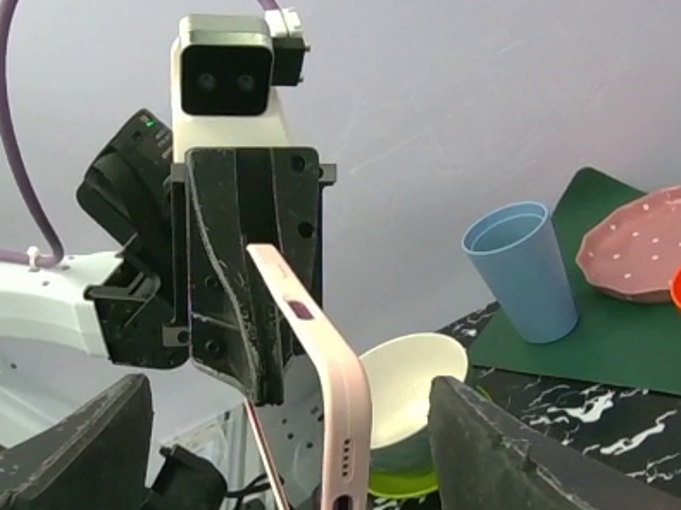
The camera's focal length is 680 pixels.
[request] Relative to the camera, is the spot at pixel column 192, row 131 nearer than the spot at pixel column 638, row 126?
[reply] Yes
[request] How far are the spot at pixel column 199, row 154 and the spot at pixel column 654, row 278 from each other? [inches] Leave out the unit.
[reply] 21.4
[request] Which is the more faraway one, the spot at pixel column 659, row 424 or the spot at pixel column 578, row 6?
[reply] spot at pixel column 578, row 6
[request] distance camera the spot at pixel column 199, row 154
[inches] Leave out the unit.
[reply] 11.8
[request] Tell me the distance between the spot at pixel column 426, row 397 and the spot at pixel column 638, row 126. [inches] Leave out the unit.
[reply] 16.0
